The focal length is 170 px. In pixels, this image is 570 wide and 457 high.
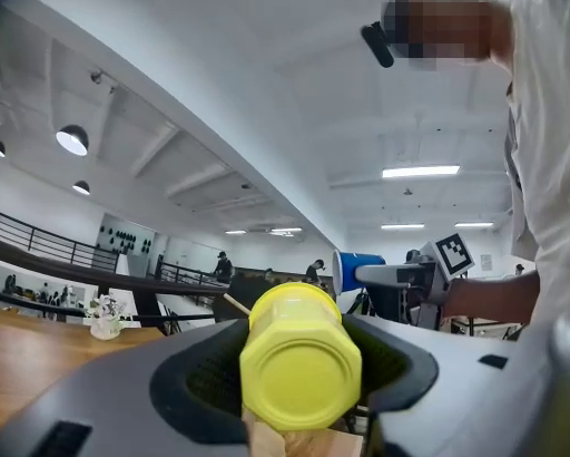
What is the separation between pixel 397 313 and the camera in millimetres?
218

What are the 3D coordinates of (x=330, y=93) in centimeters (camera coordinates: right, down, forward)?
(63.7, -198.4, 202.1)

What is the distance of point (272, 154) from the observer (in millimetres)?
1950

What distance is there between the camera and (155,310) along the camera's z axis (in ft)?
12.883

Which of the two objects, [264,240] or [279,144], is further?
[264,240]

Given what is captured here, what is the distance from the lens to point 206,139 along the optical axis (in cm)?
129.0

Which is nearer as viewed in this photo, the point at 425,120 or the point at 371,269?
the point at 371,269

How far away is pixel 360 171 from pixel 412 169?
1.398 metres

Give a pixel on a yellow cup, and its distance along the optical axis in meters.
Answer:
[298, 355], 0.066 meters

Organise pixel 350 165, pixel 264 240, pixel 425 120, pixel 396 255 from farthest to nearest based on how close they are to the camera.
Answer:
1. pixel 264 240
2. pixel 396 255
3. pixel 350 165
4. pixel 425 120

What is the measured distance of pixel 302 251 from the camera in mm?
6078

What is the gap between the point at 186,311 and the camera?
391.1 cm

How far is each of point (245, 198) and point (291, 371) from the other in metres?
5.017

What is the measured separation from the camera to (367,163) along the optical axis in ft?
10.187

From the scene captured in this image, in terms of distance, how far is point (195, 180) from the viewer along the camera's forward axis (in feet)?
14.390

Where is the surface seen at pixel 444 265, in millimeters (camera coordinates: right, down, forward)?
(222, 52, 175)

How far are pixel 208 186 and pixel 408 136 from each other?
16.201 ft

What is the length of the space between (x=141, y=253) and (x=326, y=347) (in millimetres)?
8026
